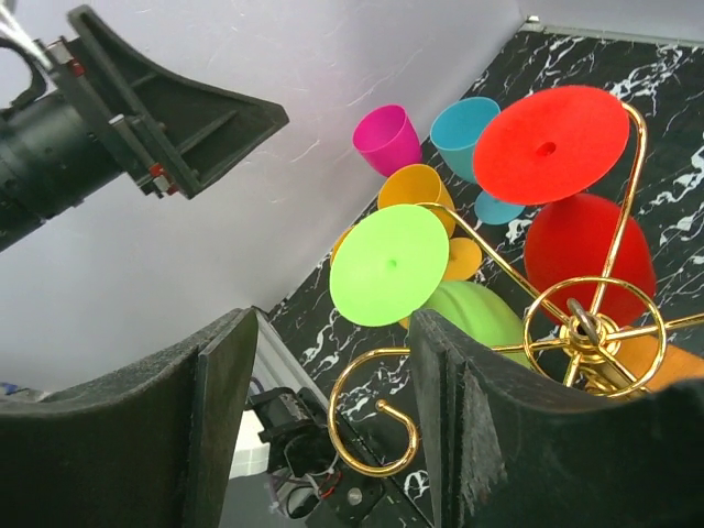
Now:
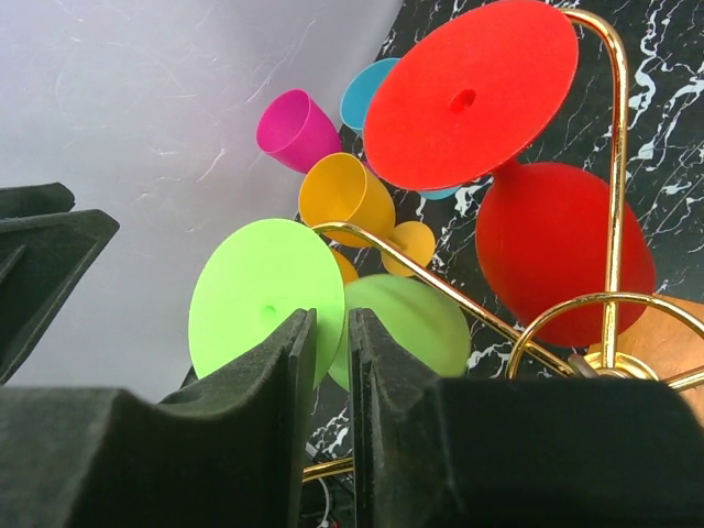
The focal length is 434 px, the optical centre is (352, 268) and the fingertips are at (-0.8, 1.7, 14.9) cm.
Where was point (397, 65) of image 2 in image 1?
[500, 114]
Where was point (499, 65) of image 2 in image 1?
[572, 131]
